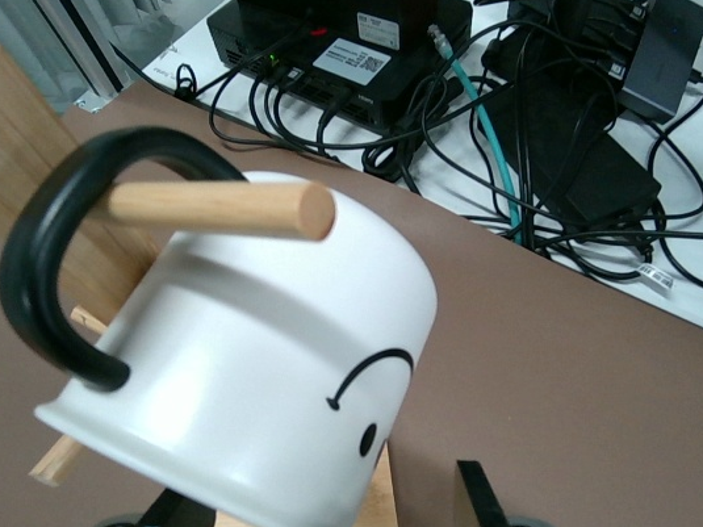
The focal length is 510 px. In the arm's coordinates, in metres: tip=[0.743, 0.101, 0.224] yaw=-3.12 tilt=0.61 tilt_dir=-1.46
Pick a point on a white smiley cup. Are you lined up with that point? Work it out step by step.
White smiley cup: at (271, 379)
Spot straight below the gripper: (333, 496)
Error right in the picture: about -0.007 m
Error up in the picture: about 0.017 m
Picture right, in the arm's axes = (cos(yaw), sin(yaw)) = (cos(-3.12), sin(-3.12)) = (-1.000, -0.022)
Picture up, in the arm's axes = (-sin(yaw), cos(yaw)) = (0.022, -1.000)
Move = error right * picture right + error up * picture up = -0.007 * (-1.000, -0.022) + 0.017 * (0.022, -1.000) = (0.007, -0.017) m
Goal = tip + move = (0.743, 0.101) + (0.007, -0.017) = (0.750, 0.084) m
Length of the move = sqrt(0.007^2 + (-0.017)^2) = 0.018 m
Lined up (within 0.02 m)? 0.018 < 0.02, so yes
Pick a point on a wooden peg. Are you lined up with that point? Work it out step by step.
Wooden peg: at (224, 206)
Spot straight below the gripper: (333, 496)
Error right in the picture: about -0.006 m
Error up in the picture: about 0.033 m
Picture right, in the arm's axes = (cos(yaw), sin(yaw)) = (cos(-3.12), sin(-3.12)) = (-1.000, -0.022)
Picture up, in the arm's axes = (-sin(yaw), cos(yaw)) = (0.022, -1.000)
Move = error right * picture right + error up * picture up = -0.006 * (-1.000, -0.022) + 0.033 * (0.022, -1.000) = (0.007, -0.033) m
Goal = tip + move = (0.743, 0.101) + (0.007, -0.033) = (0.750, 0.068) m
Length of the move = sqrt(0.007^2 + (-0.033)^2) = 0.034 m
Lined up (within 0.02 m)? 0.034 >= 0.02, so no
